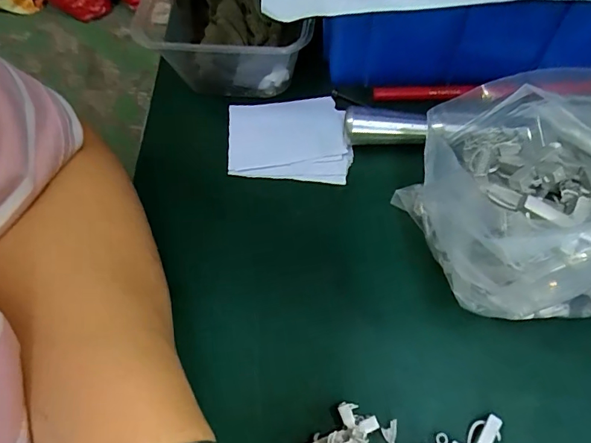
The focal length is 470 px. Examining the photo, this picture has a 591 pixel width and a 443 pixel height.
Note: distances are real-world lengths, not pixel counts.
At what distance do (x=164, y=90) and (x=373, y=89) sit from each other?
14.2 centimetres

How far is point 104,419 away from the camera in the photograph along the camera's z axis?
0.172 meters

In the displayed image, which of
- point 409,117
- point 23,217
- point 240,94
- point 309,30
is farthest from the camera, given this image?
point 240,94

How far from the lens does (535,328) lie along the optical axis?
24.3 centimetres

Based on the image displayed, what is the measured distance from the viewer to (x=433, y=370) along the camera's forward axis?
0.772 ft

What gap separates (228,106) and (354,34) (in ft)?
0.347

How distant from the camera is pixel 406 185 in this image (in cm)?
28.6

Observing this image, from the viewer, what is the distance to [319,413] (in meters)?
0.235

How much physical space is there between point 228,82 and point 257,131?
0.045 metres

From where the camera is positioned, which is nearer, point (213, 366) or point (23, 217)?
point (23, 217)

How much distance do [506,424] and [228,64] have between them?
25.5 centimetres

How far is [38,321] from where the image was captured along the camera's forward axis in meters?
0.189

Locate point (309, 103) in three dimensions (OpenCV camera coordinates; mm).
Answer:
(10, -83, 329)

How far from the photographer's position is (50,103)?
235mm

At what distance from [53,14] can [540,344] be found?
2.328m

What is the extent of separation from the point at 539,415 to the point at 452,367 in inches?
1.71

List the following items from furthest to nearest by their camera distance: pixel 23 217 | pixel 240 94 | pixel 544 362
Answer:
pixel 240 94
pixel 544 362
pixel 23 217

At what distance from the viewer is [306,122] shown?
31.8 cm

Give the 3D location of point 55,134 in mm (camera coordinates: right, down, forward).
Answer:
(-120, -43, 230)

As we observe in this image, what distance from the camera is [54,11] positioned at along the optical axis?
199.3cm

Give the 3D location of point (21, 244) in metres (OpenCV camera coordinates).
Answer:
(-0.123, 0.010, 0.207)

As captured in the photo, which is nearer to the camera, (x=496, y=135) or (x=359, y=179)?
(x=496, y=135)
